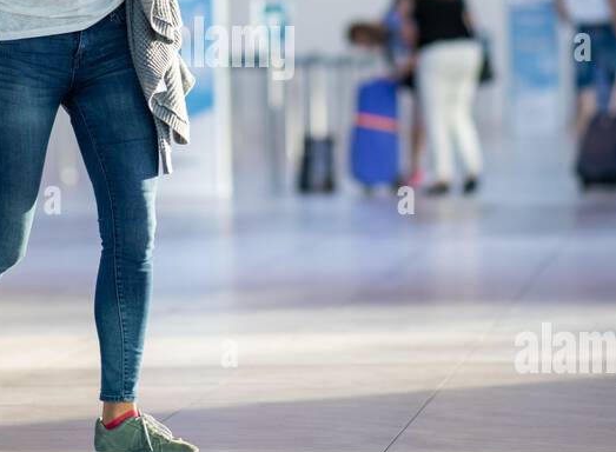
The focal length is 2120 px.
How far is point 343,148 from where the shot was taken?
1497 cm

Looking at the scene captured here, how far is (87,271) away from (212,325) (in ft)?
5.06

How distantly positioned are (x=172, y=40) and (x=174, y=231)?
5.27m

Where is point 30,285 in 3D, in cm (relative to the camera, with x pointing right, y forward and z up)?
(-93, 707, -20)

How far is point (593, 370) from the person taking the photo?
511cm

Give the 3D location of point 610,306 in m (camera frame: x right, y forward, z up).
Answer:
(0.90, 6.38, -0.24)

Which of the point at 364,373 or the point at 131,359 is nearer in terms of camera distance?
the point at 131,359

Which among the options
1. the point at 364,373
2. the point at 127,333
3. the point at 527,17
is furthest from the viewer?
the point at 527,17

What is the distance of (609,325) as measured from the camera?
19.5ft

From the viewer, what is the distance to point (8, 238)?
12.7 ft

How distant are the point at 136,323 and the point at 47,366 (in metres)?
1.39

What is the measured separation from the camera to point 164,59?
12.6 feet

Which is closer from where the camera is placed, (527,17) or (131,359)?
(131,359)

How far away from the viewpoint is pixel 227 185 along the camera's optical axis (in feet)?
36.8

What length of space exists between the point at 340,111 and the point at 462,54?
20.0 feet

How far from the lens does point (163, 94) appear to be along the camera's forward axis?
3841 millimetres

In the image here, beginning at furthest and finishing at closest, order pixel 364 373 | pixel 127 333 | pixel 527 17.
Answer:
pixel 527 17
pixel 364 373
pixel 127 333

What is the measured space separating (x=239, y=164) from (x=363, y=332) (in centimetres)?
826

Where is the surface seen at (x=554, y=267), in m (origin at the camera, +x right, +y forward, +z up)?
(0.86, 7.49, -0.15)

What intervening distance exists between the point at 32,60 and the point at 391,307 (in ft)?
9.18

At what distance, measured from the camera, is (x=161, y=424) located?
4.40 meters

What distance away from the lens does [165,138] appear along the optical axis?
389 centimetres
